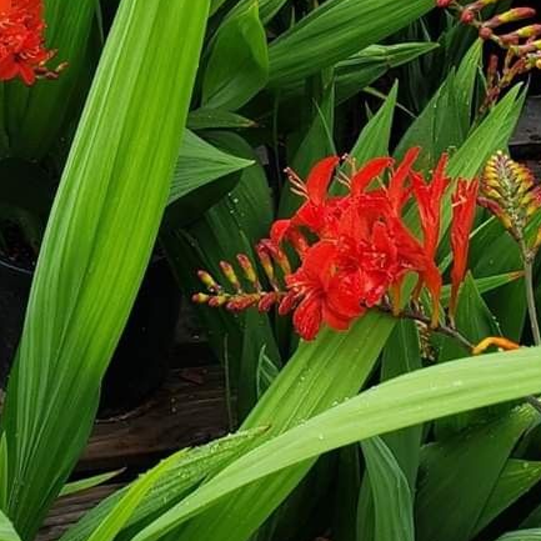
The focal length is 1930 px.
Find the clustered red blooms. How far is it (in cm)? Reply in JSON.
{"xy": [354, 245], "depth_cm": 119.5}
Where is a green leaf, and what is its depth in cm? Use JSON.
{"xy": [116, 176], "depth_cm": 122.6}
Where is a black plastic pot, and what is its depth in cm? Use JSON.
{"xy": [131, 346], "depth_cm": 167.3}
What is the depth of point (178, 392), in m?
1.76
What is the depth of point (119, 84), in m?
1.22
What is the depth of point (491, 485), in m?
1.31
